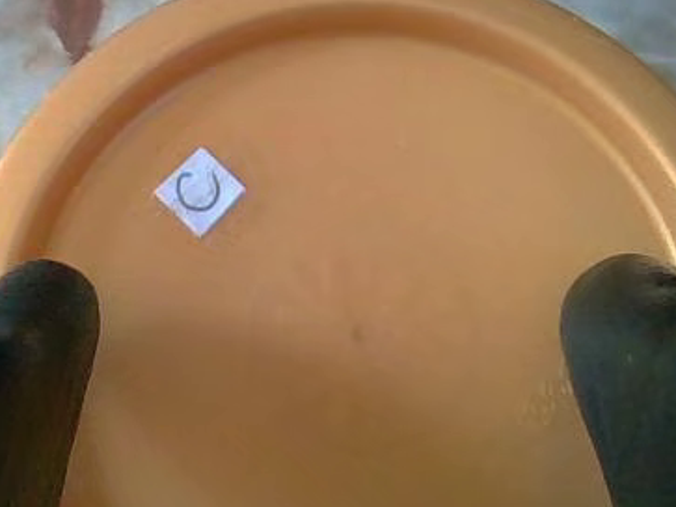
how far away is pixel (x=45, y=466) from the camera in this shot
Reply in plain English.
Pixel (x=45, y=466) sits 3.1 inches from the camera.
how far away is pixel (x=220, y=60) from the camera in this shot
Reply in plain English.
Pixel (x=220, y=60) sits 4.6 inches from the camera.
how far away is the orange plate at (x=369, y=334) from the camera in this shot
Reply in plain English.
The orange plate at (x=369, y=334) sits 4.3 inches from the camera.
how far away is pixel (x=531, y=364) from the camera in this shot
Reply in plain English.
Pixel (x=531, y=364) sits 4.3 inches from the camera.
